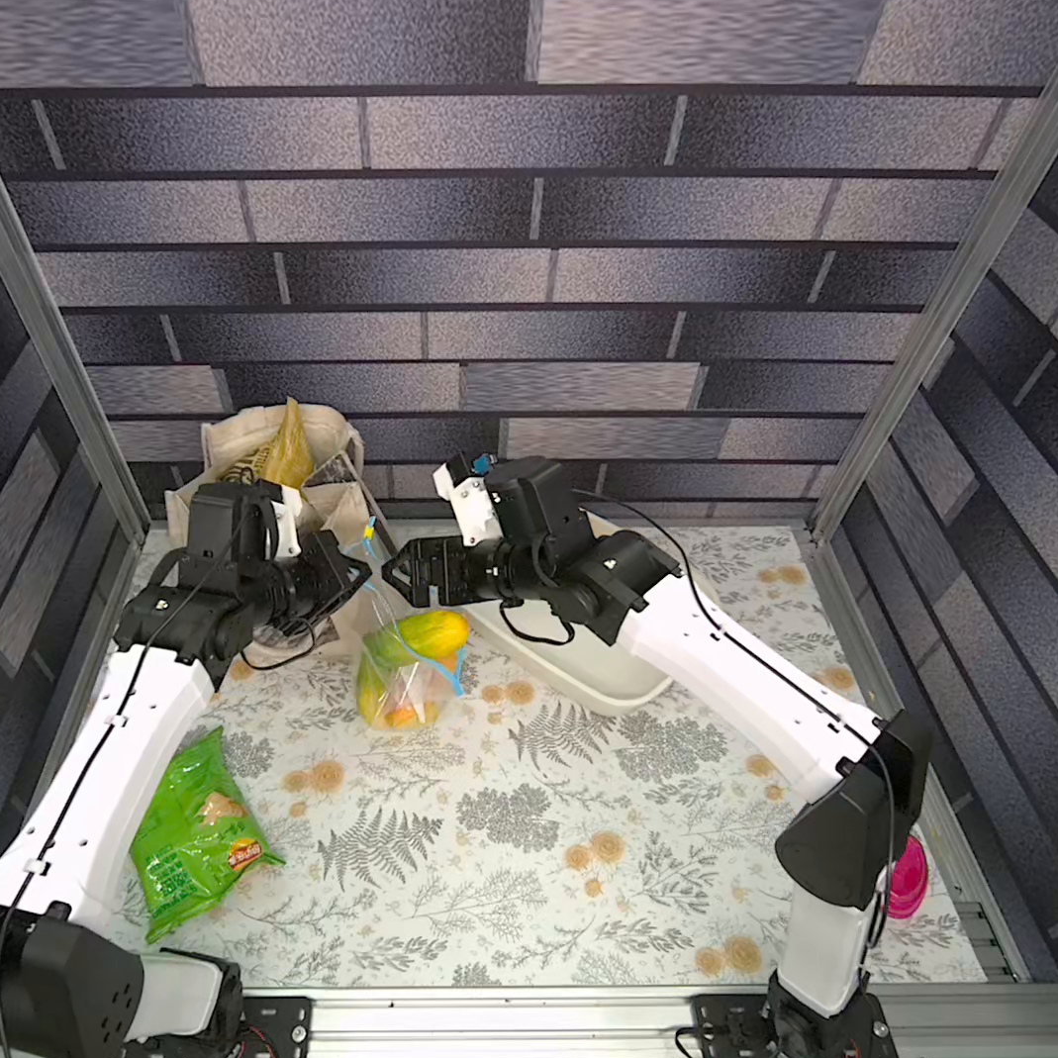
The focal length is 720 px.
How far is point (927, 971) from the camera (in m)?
0.798
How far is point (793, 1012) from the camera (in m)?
0.664
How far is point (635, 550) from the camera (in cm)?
57.0
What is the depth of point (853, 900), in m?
0.497
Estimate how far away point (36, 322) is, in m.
0.952
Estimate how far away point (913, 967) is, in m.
0.799
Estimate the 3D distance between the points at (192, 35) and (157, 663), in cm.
67.2
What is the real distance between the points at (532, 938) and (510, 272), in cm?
82.6
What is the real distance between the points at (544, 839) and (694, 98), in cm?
87.5
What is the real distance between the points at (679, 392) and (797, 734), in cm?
72.9
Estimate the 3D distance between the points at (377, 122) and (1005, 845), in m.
1.130
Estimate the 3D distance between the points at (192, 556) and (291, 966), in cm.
50.3
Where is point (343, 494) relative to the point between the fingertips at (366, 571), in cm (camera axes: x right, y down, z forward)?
-3.8, -9.5, 9.6
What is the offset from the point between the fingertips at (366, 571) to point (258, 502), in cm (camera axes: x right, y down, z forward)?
-6.8, -5.2, -18.2
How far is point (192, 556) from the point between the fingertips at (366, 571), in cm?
22.8
